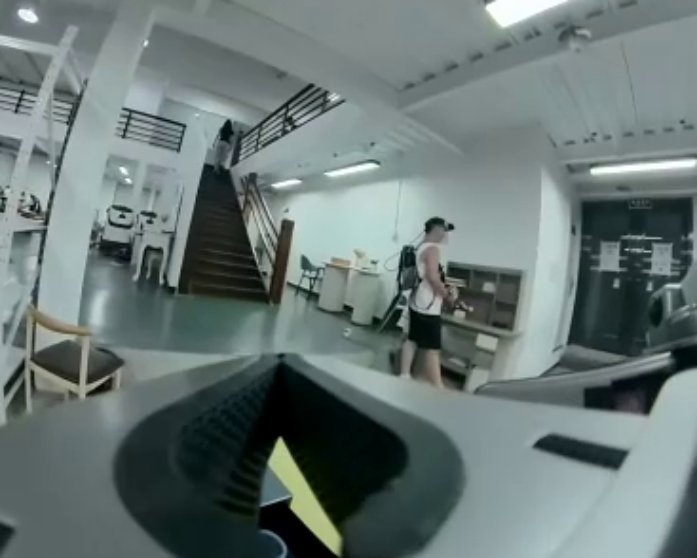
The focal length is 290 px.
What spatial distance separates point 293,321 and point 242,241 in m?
1.903

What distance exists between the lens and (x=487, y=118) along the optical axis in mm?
2747

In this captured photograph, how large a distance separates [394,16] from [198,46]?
4.832 m

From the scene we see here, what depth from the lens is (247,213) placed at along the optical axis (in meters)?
4.680

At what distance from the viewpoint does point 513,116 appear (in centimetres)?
261.0

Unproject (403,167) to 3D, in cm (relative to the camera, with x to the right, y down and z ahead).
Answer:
(84.7, -157.3, 401.5)

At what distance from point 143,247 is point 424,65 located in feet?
12.938

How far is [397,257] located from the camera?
404.5cm

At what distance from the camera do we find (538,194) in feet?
8.914

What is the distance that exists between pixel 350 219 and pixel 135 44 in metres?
3.968

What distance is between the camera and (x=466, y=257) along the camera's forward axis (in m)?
3.330

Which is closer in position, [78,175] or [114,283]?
[78,175]

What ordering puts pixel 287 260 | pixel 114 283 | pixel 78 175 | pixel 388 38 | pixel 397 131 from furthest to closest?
pixel 287 260 > pixel 397 131 > pixel 114 283 > pixel 388 38 > pixel 78 175

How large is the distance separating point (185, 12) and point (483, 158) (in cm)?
332.3

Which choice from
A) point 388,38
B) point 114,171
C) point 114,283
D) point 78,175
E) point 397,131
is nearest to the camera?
point 78,175

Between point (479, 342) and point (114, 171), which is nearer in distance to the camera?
point (479, 342)

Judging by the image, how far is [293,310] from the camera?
3.860 m

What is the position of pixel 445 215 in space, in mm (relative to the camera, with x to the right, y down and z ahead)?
(1215, -750, 3534)

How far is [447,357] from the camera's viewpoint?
127.14 inches

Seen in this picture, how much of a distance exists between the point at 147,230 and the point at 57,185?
2.479 m

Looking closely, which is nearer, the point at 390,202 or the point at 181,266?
the point at 181,266

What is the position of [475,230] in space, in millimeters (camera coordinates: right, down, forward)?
(1457, -504, 3240)

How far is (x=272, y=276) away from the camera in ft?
13.228
